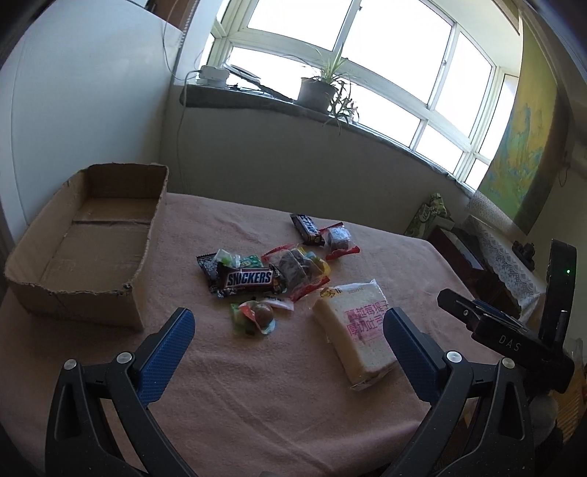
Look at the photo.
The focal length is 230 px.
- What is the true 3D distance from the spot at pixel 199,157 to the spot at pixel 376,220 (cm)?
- About 81.5 centimetres, straight-line.
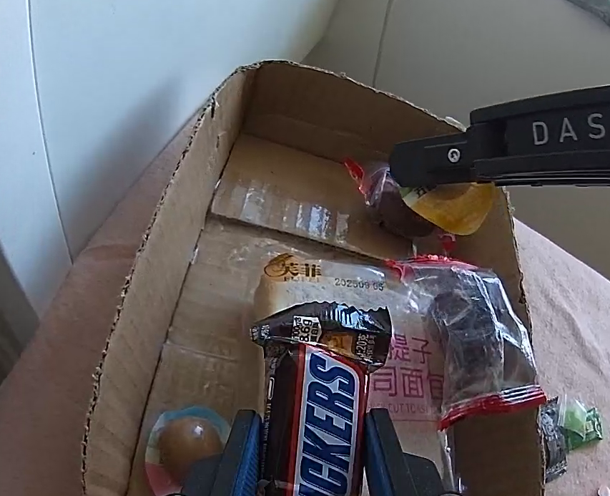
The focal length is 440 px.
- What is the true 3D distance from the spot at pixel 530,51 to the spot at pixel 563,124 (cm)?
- About 64.3 centimetres, straight-line.
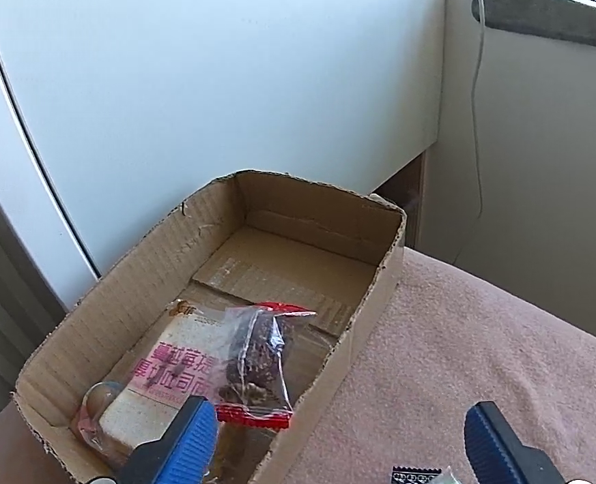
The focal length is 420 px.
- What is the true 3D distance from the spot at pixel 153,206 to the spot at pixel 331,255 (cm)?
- About 16.4 centimetres, straight-line.
